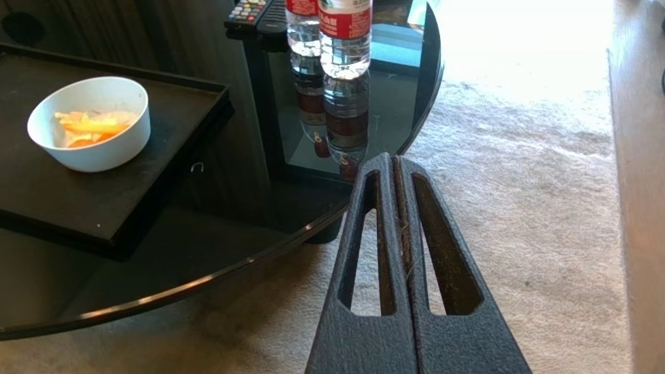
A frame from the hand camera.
* **farther from viewpoint the point at (556, 331) vs the point at (103, 33):** point at (556, 331)
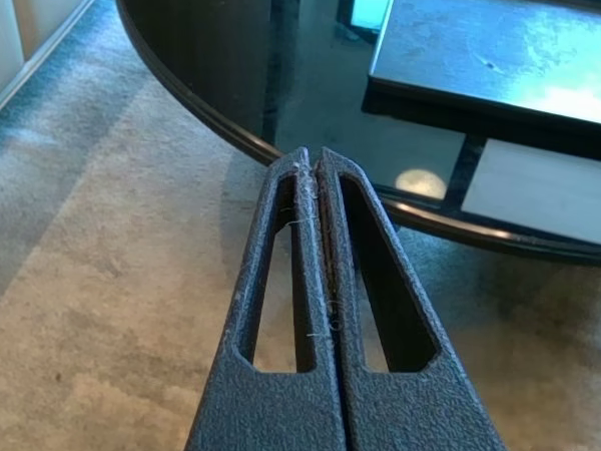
* **farther from viewpoint the point at (555, 390) vs the point at (192, 154):** point at (192, 154)
